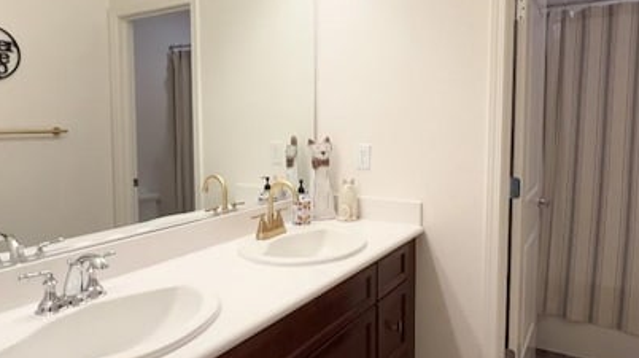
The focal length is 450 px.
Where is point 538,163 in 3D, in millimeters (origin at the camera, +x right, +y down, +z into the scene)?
(1105, -83, 2229)

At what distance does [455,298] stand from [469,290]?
0.24ft

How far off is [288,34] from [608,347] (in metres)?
2.35

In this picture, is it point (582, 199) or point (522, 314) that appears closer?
point (522, 314)

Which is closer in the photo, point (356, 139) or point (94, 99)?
point (94, 99)

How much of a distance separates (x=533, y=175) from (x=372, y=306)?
1.07 m

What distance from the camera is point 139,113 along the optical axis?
4.90 feet

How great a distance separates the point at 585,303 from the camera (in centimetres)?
245

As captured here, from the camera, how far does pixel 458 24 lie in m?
1.72

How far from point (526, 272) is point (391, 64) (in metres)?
1.11

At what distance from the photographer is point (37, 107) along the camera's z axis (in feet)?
4.05

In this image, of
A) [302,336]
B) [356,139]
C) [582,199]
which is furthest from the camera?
[582,199]

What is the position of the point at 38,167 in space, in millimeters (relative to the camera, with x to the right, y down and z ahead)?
(-736, -33, 1247)

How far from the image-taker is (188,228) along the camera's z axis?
159 cm

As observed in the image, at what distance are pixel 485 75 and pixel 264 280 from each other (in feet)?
3.63

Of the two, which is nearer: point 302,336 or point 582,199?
point 302,336

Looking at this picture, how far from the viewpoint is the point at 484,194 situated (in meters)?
1.74

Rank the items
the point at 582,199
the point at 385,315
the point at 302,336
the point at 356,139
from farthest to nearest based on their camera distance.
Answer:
the point at 582,199 → the point at 356,139 → the point at 385,315 → the point at 302,336

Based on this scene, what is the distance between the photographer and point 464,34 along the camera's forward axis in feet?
5.60

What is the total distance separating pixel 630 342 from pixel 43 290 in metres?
2.67

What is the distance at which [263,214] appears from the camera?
1.87m

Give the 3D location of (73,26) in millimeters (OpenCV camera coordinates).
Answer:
(-682, -429, 1286)

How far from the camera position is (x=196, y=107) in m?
1.72
